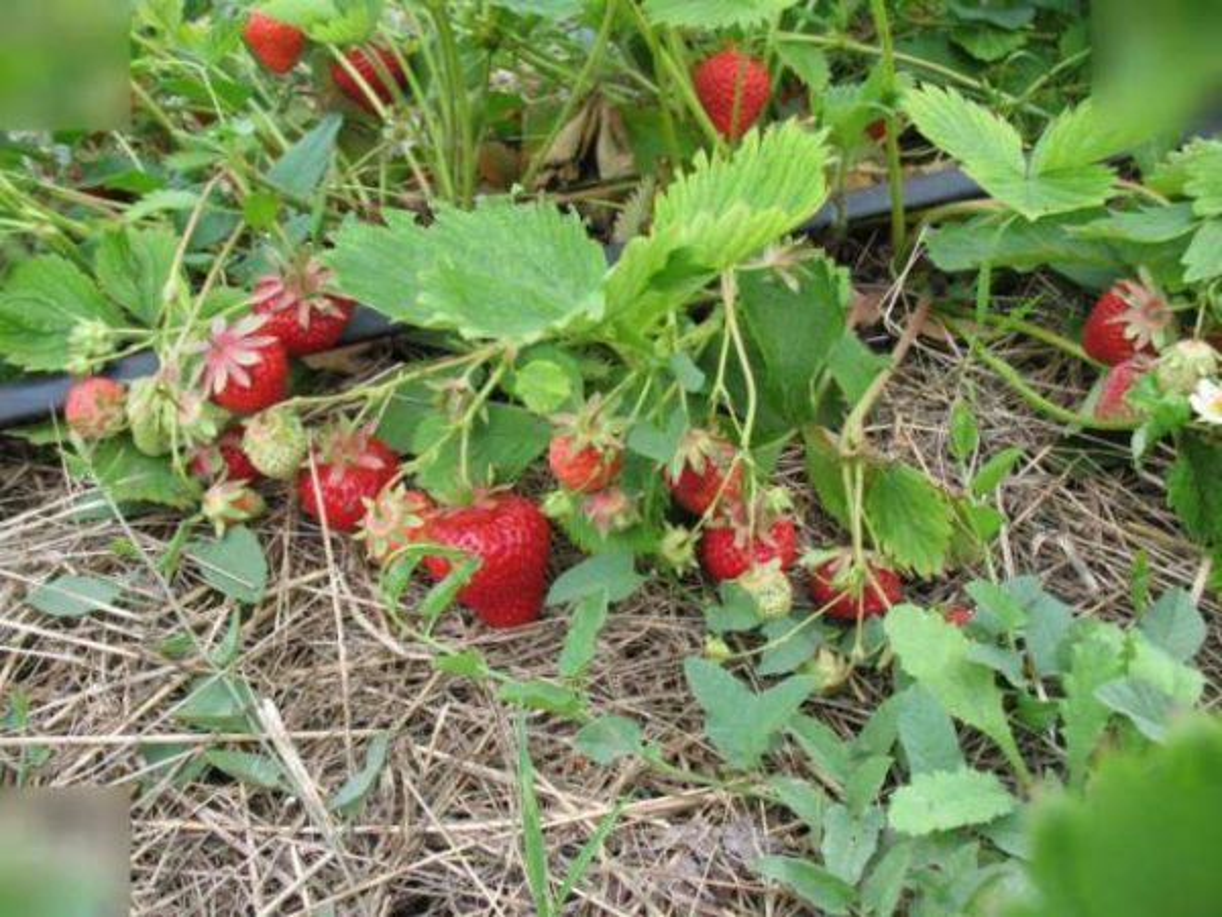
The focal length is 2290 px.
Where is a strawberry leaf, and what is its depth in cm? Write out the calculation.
Location: (477, 270)
Endpoints: (326, 259), (601, 278)
Span in the image = sqrt((601 - 326)**2 + (278 - 259)**2) = 276 px
Actual span ~ 7.7 cm
Depth = focal length * actual span / span in the image = 2290 * 7.7 / 276 = 63.9 cm
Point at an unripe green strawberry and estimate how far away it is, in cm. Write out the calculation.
Location: (151, 414)
Endpoints: (147, 378), (155, 455)
Span in the image = sqrt((155 - 147)**2 + (455 - 378)**2) = 77 px
Actual span ~ 2.4 cm
Depth = focal length * actual span / span in the image = 2290 * 2.4 / 77 = 71.4 cm
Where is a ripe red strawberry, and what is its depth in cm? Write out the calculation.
Location: (500, 555)
Endpoints: (475, 500), (528, 622)
Span in the image = sqrt((528 - 475)**2 + (622 - 500)**2) = 133 px
Actual span ~ 4.0 cm
Depth = focal length * actual span / span in the image = 2290 * 4.0 / 133 = 68.9 cm
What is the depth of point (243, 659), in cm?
69.3
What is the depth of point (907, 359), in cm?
78.2
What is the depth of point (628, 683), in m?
0.677
